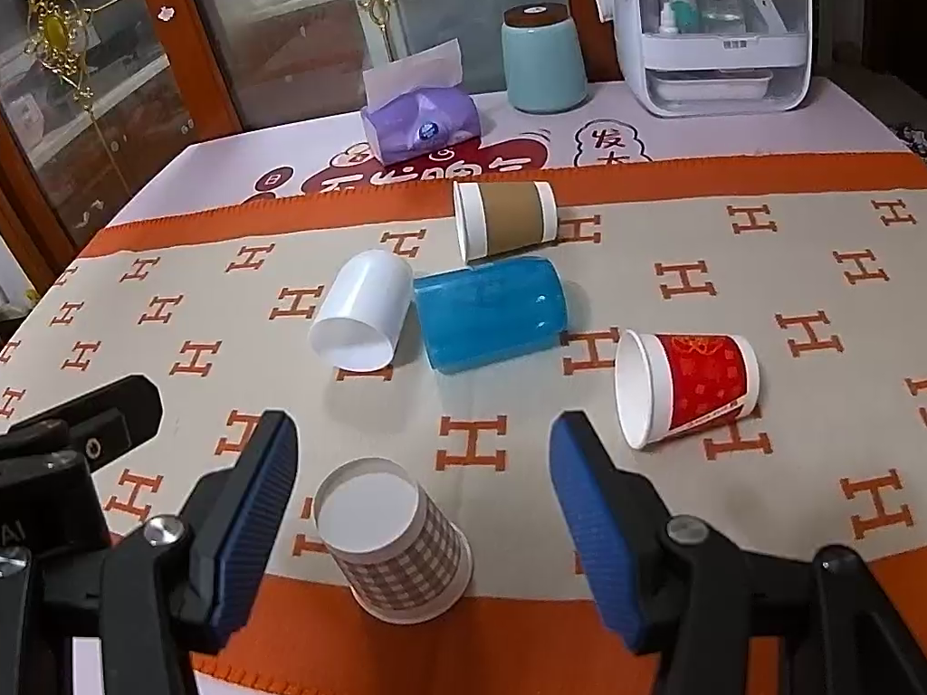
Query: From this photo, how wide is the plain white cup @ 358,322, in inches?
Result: 2.4 inches.
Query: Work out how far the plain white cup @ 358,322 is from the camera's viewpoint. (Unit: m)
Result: 0.385 meters.
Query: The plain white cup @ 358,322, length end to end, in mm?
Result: 98 millimeters.
